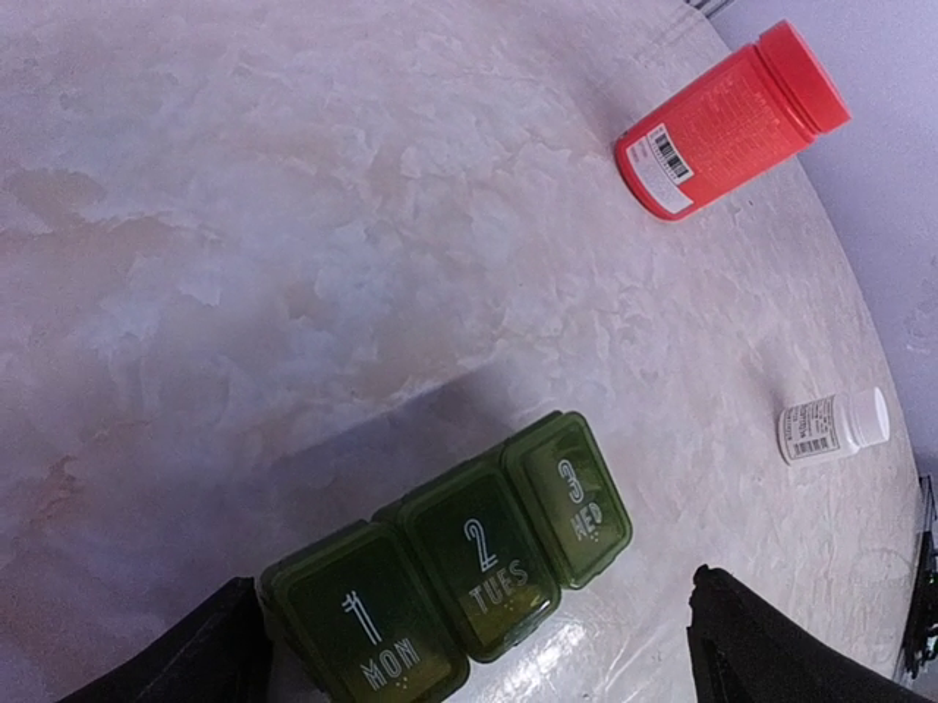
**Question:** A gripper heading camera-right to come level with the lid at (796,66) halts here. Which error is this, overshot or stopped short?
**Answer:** Stopped short

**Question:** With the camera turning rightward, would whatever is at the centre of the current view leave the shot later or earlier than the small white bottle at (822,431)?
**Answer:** Earlier

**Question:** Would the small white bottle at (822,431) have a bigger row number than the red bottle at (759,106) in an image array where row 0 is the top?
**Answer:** Yes

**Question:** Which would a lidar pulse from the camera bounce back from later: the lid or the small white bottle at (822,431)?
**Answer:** The small white bottle

